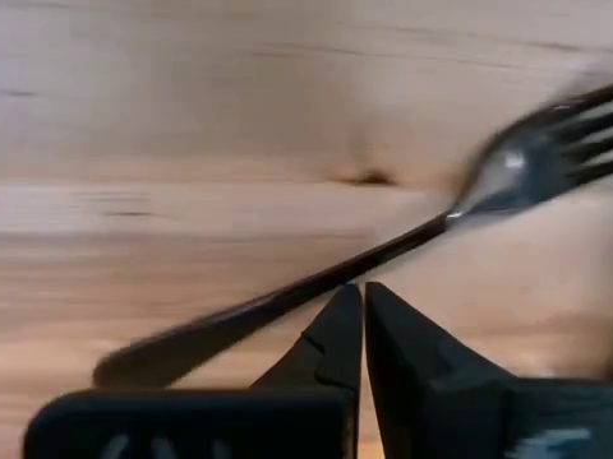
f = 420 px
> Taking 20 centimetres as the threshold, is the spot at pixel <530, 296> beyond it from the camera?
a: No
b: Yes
a
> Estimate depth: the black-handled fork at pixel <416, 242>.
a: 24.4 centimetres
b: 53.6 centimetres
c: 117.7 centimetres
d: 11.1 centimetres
d
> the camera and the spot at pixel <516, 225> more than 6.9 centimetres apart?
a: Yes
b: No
a
